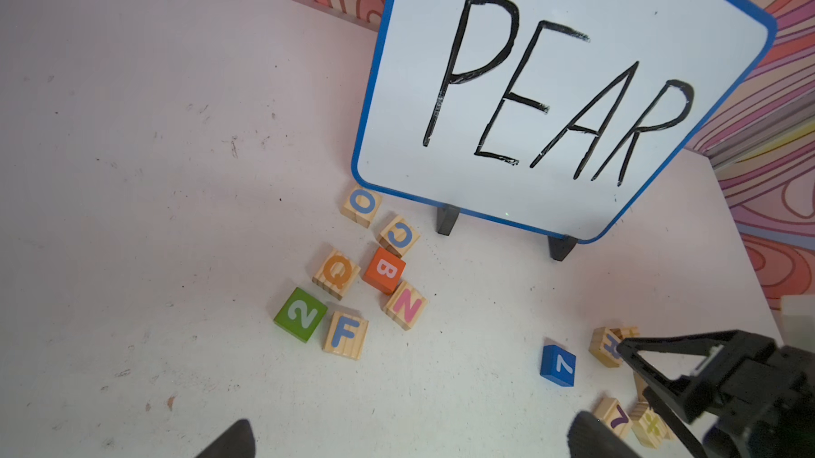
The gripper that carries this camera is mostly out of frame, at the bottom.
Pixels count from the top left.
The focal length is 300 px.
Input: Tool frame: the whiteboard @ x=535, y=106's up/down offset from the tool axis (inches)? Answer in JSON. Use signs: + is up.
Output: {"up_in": 3.3}
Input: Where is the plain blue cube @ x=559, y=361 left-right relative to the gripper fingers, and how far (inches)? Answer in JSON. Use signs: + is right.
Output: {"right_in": 6.3}
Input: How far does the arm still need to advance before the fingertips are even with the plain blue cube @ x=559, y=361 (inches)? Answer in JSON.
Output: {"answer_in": 6.6}
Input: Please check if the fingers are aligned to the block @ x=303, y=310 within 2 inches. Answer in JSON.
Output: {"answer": false}
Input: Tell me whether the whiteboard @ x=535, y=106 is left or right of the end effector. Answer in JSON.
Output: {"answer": "right"}
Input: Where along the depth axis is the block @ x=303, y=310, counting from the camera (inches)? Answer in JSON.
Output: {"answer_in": 9.3}
